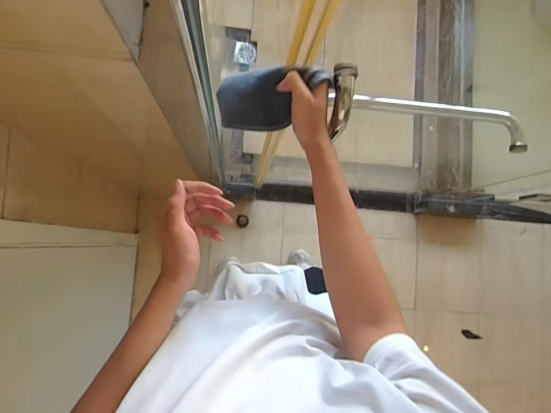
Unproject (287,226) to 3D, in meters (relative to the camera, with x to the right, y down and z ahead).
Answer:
(0.048, 0.081, 1.487)

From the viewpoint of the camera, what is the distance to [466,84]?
148.2cm

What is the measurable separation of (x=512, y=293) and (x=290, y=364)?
1.248m

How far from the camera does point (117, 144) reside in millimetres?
1088

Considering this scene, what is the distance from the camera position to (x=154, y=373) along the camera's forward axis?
0.374 m

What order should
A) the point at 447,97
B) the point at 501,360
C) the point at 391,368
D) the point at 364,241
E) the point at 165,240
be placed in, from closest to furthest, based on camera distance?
the point at 391,368 → the point at 165,240 → the point at 364,241 → the point at 501,360 → the point at 447,97

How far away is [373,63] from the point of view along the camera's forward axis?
158.0 centimetres

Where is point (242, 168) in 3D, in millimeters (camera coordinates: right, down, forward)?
(-136, -157, 1508)

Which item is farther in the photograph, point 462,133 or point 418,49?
point 418,49

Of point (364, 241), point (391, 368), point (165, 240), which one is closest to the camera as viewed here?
point (391, 368)

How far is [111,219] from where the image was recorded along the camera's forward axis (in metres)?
1.082

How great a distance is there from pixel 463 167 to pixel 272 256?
0.823 metres

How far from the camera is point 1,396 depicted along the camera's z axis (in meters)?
0.643

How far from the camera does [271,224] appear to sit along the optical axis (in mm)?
1497

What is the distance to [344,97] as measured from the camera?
1.560ft

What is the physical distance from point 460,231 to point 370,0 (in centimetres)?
97.6

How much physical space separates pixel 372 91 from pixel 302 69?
1252mm

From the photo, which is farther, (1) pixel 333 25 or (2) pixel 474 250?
(1) pixel 333 25

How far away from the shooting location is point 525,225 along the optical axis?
1441 mm

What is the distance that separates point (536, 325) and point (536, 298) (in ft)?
0.301

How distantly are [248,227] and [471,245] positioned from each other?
2.867 ft

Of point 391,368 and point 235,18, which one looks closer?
point 391,368

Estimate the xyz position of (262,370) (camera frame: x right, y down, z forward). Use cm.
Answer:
(-1.3, 16.9, 37.3)
